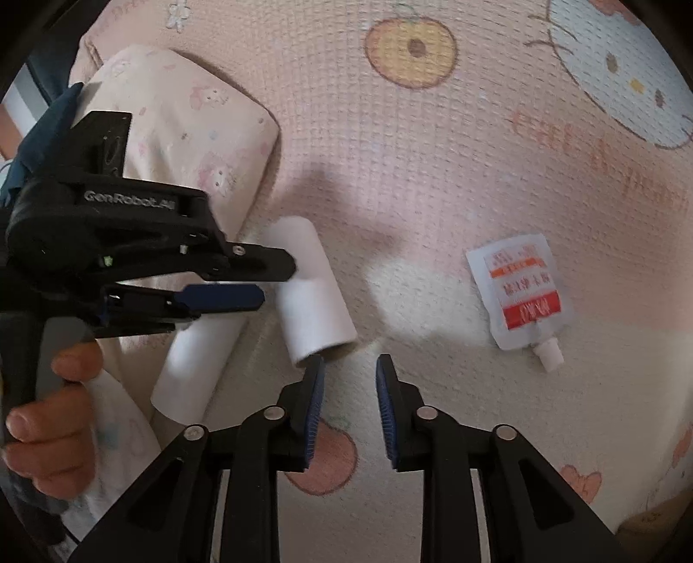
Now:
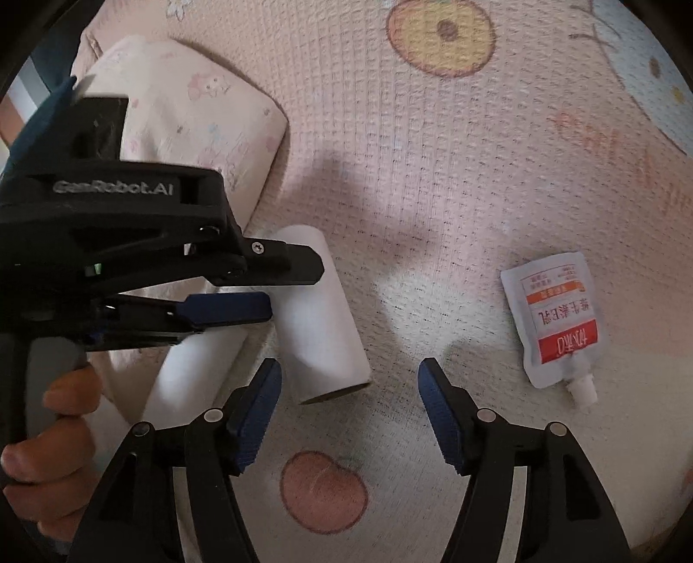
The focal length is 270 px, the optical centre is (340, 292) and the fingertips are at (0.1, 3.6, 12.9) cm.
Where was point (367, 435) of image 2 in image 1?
[354, 396]
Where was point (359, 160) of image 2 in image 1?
[342, 162]
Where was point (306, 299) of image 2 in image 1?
[297, 284]
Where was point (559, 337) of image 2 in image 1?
[522, 306]
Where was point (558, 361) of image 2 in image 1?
[523, 327]
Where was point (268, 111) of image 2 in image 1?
[262, 120]
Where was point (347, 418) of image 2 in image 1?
[335, 382]
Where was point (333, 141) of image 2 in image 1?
[319, 146]
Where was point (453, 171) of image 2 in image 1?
[422, 168]
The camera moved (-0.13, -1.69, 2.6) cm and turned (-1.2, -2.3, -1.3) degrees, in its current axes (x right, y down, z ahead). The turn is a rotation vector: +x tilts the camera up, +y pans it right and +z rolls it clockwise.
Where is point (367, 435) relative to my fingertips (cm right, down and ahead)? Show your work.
Same point in image 1: (354, 396)
Lens distortion: too large to triangulate
Estimated depth ≈ 12.7 cm
Right of the camera ≈ 1.4 cm
Down from the camera ≈ 7.5 cm
From the fingertips = (right, down, depth) - fingertips = (1.4, 7.5, 12.7) - (0.1, 3.6, 12.9) = (1.3, 3.9, -0.2) cm
Is that point where the fingertips would close? no
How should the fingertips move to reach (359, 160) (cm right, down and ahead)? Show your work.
Same point in image 1: (342, 162)
Lens distortion: small
Without the rotation = (342, 162) rotated by (1.2, 2.3, 1.3) degrees = (356, 155)
Disparity in y = 155 - 160 = -5 px, too small to triangulate
Estimated depth ≈ 18.0 cm
Right of the camera ≈ 1.4 cm
Down from the camera ≈ -9.6 cm
From the fingertips = (right, down, depth) - fingertips = (1.4, -9.6, 18.0) - (0.1, 3.6, 12.9) = (1.3, -13.2, 5.1) cm
Is that point where the fingertips would close? no
